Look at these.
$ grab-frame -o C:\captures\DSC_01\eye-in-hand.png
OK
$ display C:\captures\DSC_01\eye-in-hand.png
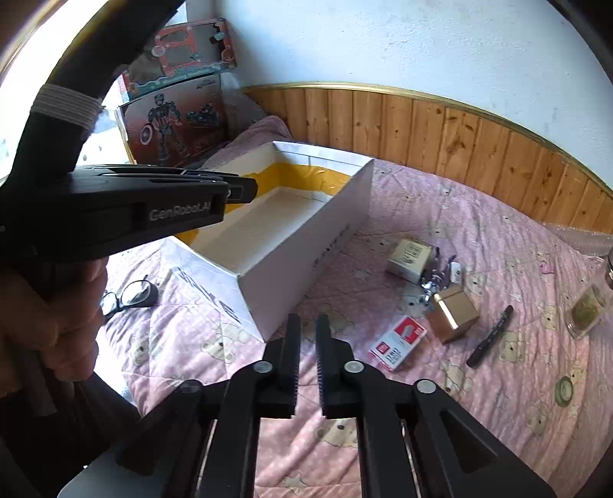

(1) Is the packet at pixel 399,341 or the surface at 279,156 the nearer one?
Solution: The packet at pixel 399,341
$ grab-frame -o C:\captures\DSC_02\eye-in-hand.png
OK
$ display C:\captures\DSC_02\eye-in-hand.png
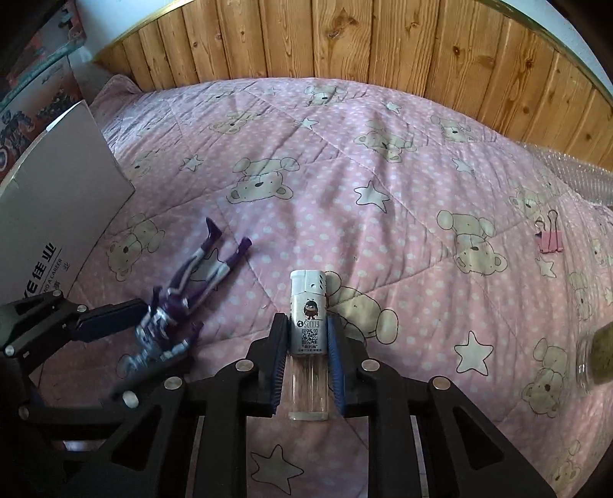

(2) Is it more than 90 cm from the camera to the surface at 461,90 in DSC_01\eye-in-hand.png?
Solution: No
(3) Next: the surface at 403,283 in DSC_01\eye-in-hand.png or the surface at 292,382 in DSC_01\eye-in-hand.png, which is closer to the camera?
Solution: The surface at 292,382 in DSC_01\eye-in-hand.png
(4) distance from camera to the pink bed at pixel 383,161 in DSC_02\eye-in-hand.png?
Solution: Around 18.9 cm
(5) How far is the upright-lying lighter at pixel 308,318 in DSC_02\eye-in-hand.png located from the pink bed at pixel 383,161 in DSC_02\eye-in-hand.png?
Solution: Around 15.3 cm
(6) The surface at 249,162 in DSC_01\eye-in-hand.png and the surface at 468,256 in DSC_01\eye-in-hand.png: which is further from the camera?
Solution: The surface at 249,162 in DSC_01\eye-in-hand.png
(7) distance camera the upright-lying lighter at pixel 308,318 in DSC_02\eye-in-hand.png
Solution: Around 11.7 cm
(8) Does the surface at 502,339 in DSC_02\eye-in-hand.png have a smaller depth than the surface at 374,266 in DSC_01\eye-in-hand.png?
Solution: Yes
